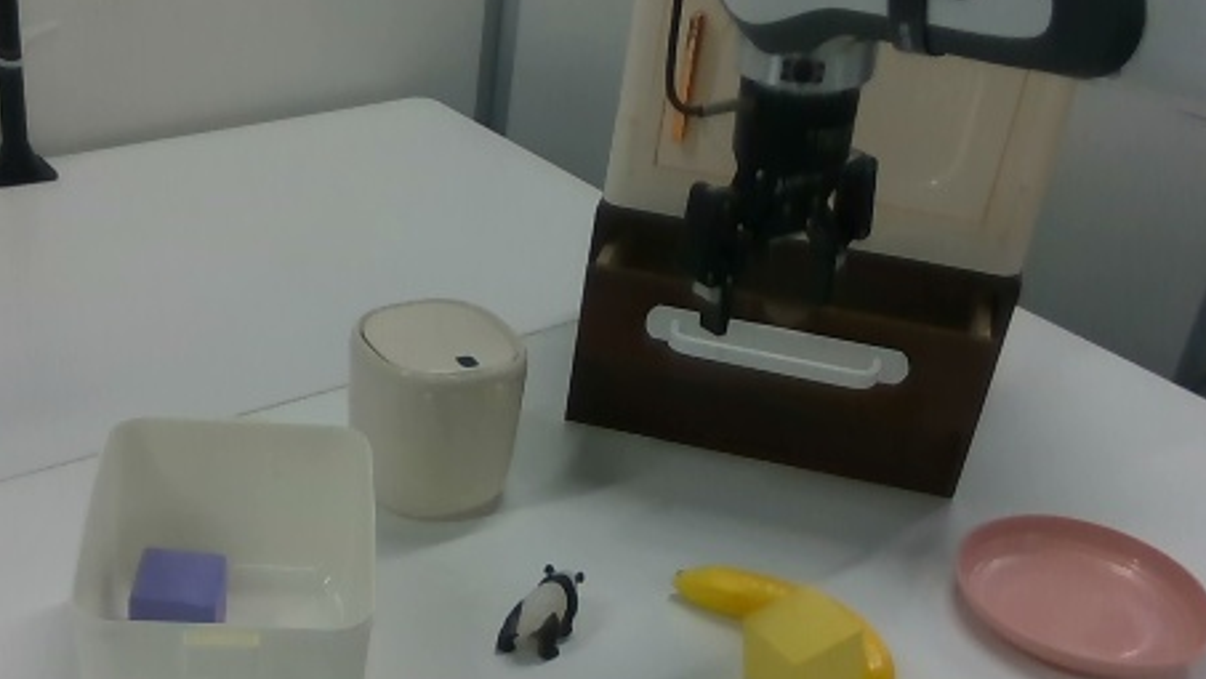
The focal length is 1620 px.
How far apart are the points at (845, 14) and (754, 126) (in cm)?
20.6
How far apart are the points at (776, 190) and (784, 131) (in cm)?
4.8
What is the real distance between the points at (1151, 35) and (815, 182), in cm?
36.1
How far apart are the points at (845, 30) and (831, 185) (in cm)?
25.8
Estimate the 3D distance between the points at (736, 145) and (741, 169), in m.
0.016
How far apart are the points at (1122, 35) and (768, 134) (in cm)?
31.9
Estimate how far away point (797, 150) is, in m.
1.006
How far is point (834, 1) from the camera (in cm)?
81.0
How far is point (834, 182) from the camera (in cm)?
106.6
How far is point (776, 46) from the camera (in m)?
0.863
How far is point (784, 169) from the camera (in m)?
1.014
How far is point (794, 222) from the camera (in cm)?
106.4
